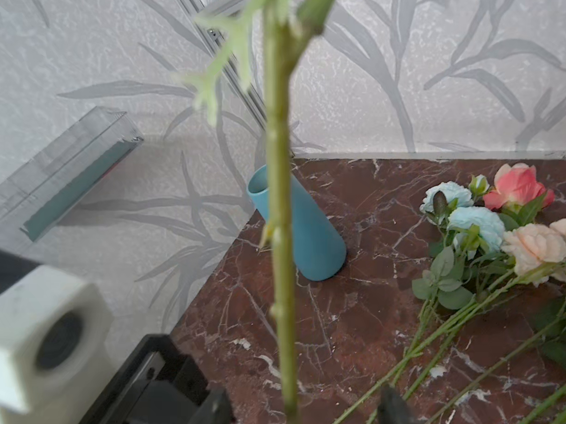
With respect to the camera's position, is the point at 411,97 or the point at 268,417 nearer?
the point at 268,417

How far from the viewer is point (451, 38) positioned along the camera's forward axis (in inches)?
19.31

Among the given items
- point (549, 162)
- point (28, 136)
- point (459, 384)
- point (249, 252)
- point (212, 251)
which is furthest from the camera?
point (212, 251)

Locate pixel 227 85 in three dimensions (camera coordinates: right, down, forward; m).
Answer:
(-0.142, -0.307, 0.832)

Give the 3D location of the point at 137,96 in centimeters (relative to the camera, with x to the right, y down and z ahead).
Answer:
(-30.9, -23.1, 69.5)

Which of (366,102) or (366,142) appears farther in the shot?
(366,142)

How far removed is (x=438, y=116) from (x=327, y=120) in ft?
0.883

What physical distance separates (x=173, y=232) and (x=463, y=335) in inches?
25.25

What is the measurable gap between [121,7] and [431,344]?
802 mm

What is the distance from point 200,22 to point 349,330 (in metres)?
0.653

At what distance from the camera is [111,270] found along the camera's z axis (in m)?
0.696

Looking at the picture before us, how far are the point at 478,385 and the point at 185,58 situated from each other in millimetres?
806

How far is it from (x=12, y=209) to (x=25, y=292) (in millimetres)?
604

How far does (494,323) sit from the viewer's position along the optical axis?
0.391 meters

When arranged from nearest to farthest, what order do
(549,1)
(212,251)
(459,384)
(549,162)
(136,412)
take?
(136,412) < (459,384) < (549,1) < (549,162) < (212,251)

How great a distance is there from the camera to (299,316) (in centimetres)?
55.8

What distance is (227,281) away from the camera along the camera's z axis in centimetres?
72.8

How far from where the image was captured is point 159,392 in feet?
0.477

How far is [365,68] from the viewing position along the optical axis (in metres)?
0.617

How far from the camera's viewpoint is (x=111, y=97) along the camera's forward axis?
662 millimetres

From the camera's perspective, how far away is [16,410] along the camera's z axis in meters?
0.106

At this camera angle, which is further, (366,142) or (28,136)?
(366,142)

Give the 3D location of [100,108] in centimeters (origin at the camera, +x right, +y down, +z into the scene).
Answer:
(-36.2, -19.3, 65.1)
